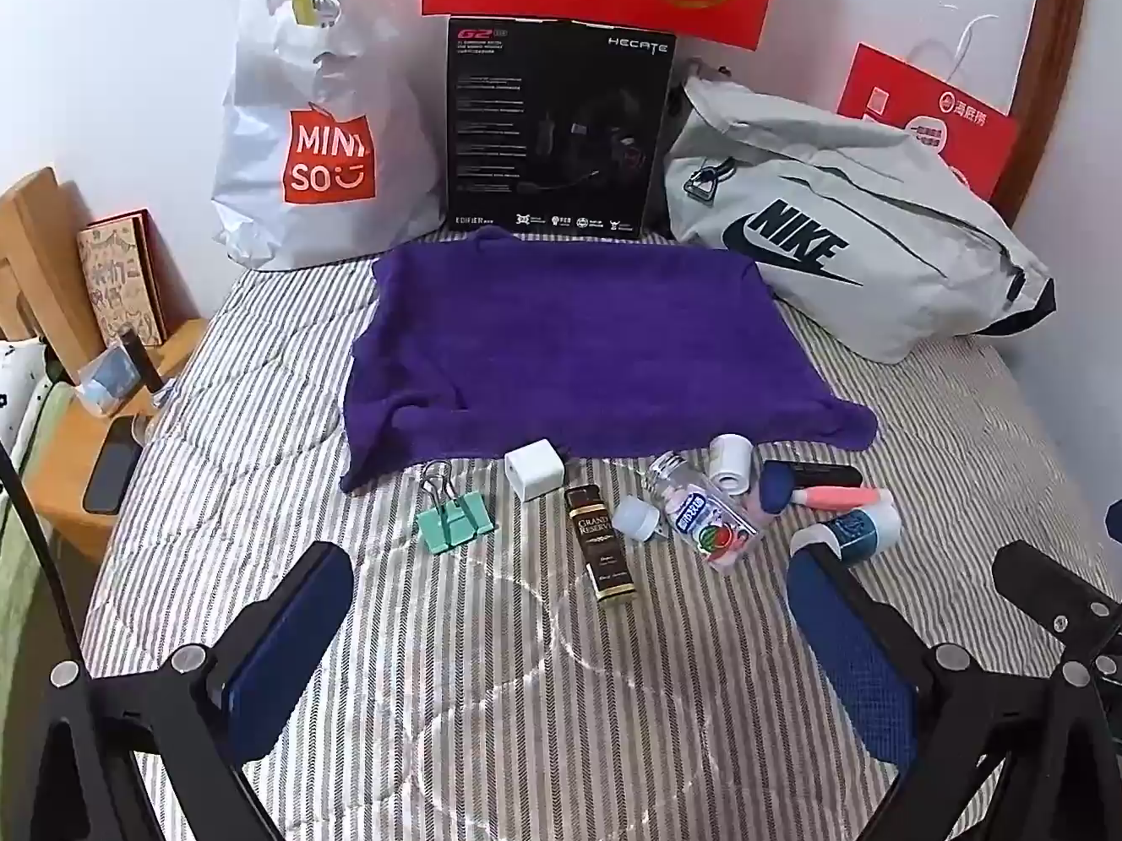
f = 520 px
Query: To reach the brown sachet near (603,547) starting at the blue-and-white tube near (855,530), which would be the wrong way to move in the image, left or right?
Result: right
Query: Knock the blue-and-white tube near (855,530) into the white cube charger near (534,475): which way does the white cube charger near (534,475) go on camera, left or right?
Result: left
